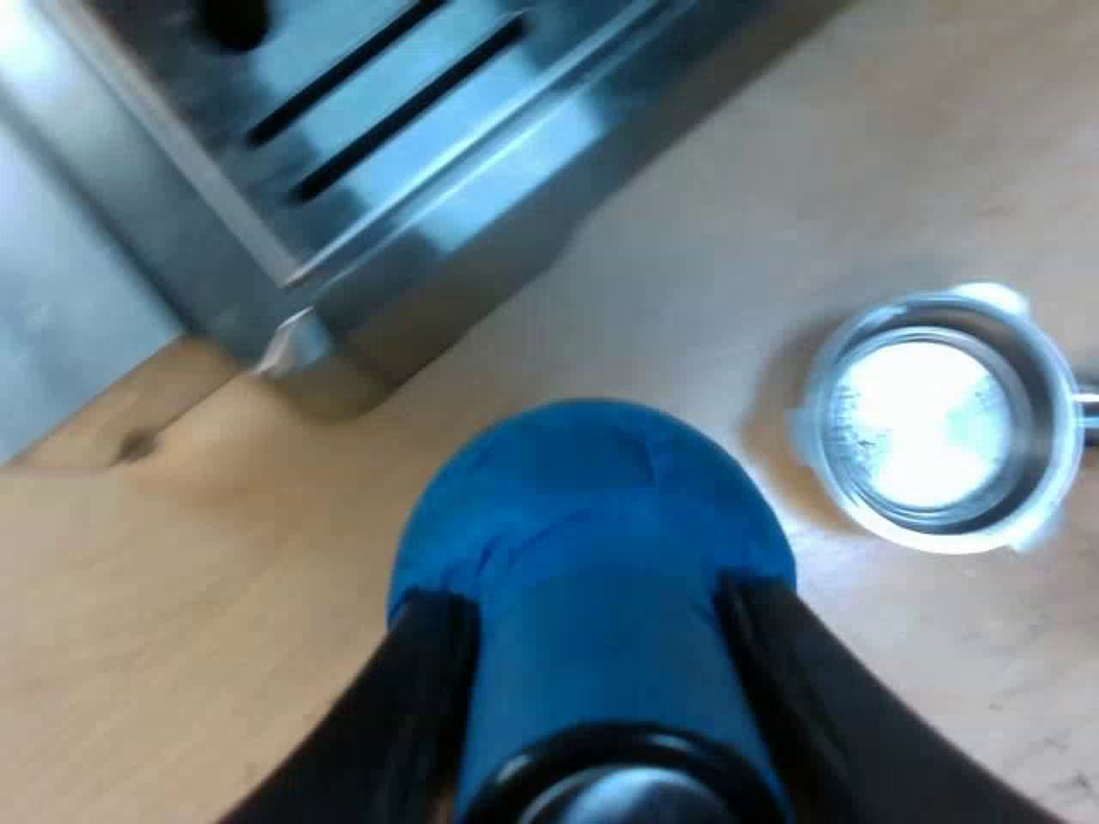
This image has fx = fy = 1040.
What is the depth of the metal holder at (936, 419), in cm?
23.1
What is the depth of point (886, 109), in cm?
28.4
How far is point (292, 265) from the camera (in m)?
0.226
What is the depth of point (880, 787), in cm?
7.7
